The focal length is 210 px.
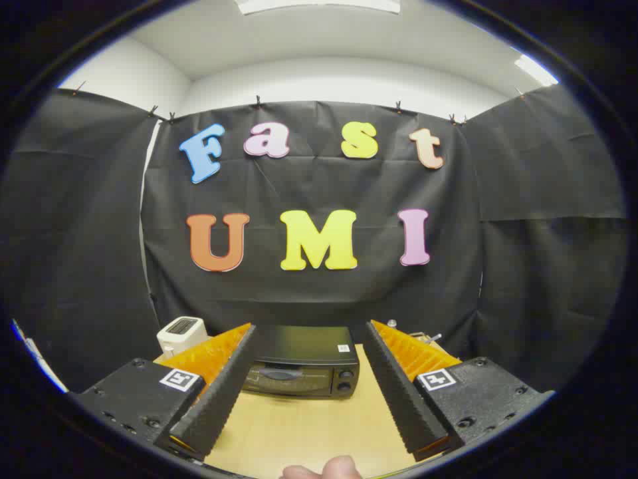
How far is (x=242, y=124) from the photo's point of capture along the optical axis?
962 millimetres

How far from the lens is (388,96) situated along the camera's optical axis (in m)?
1.005

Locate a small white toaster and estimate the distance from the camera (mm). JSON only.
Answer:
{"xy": [181, 334], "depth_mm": 548}

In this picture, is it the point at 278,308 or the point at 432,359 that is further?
the point at 278,308

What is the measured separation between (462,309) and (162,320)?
1.680 m

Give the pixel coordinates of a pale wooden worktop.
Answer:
[307,426]

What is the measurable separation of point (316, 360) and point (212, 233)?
79.0 cm

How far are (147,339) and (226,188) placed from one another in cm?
104.0

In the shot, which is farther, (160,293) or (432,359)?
(160,293)

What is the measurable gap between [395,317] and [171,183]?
142.5 centimetres

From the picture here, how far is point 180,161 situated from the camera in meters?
0.932

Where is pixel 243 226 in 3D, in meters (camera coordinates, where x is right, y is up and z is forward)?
(-0.348, 0.070, 0.948)

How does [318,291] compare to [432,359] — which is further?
[318,291]

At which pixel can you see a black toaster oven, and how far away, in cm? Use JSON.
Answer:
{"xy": [303, 362], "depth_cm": 44.3}

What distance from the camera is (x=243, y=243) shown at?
3.095ft

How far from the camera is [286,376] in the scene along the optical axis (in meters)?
0.395

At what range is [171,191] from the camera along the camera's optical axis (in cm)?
91.0

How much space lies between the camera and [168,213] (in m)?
0.893

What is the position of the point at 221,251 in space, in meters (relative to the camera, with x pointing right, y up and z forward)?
(-0.456, -0.065, 0.932)

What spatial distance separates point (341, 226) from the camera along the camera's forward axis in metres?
0.979
